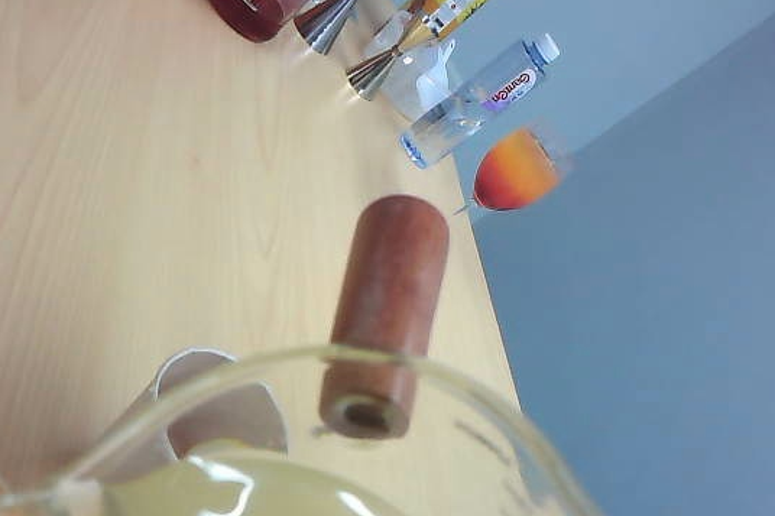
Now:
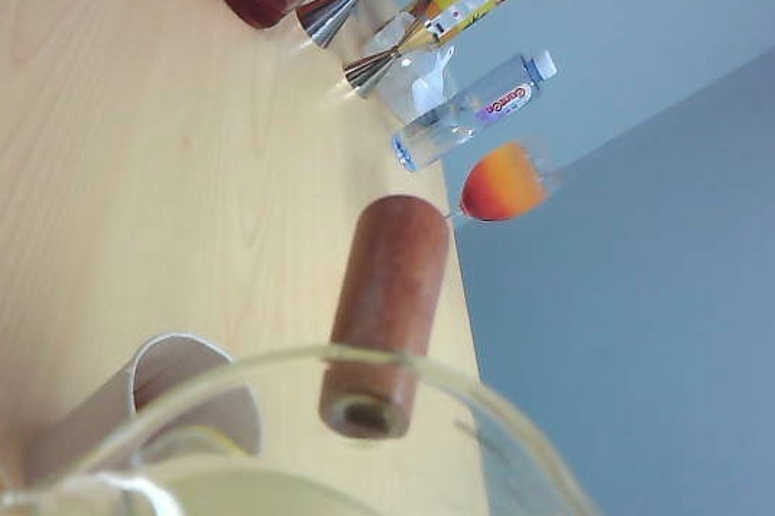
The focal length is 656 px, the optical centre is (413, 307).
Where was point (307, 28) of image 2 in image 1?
[306, 37]
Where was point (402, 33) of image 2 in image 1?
[401, 32]
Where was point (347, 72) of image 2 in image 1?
[350, 76]
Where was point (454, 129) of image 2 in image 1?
[462, 121]
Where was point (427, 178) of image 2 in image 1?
[439, 173]
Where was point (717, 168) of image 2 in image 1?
[738, 134]
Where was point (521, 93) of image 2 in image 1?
[525, 78]
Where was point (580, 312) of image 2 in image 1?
[610, 294]
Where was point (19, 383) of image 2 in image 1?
[51, 409]
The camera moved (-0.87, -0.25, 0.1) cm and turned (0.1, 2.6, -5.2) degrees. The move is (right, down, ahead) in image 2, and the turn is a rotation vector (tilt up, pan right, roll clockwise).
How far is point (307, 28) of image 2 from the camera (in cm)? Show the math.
Match in image 1: (306, 37)
Lens distortion: small
Without the rotation = (306, 37) rotated by (-0.1, -2.6, 5.2) degrees = (300, 26)
Parallax in x = 300 - 307 = -7 px, too small to triangulate
Estimated depth ≈ 85.3 cm
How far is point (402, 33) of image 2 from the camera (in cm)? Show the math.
Match in image 1: (401, 32)
Lens distortion: small
Without the rotation = (401, 32) rotated by (-0.1, -2.6, 5.2) degrees = (396, 32)
Parallax in x = 396 - 402 = -6 px, too small to triangulate
Estimated depth ≈ 90.9 cm
